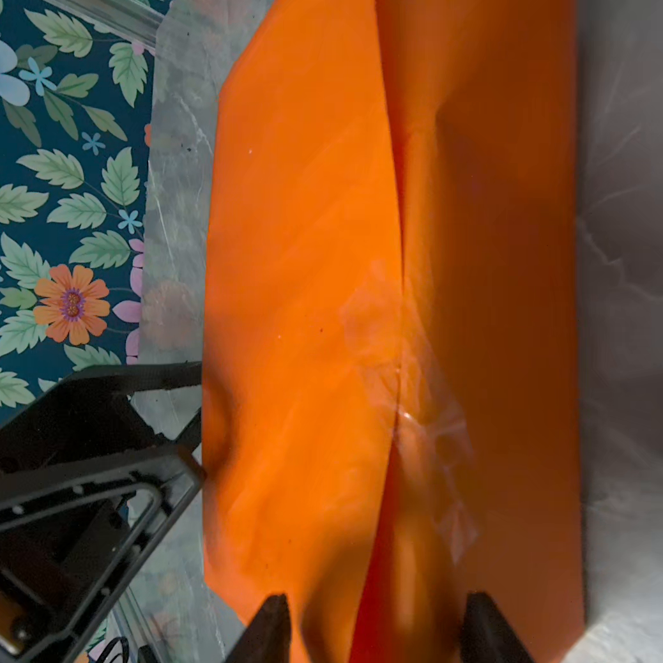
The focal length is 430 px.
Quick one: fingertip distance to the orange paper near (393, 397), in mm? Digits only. 45
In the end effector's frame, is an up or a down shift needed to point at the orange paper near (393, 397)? up
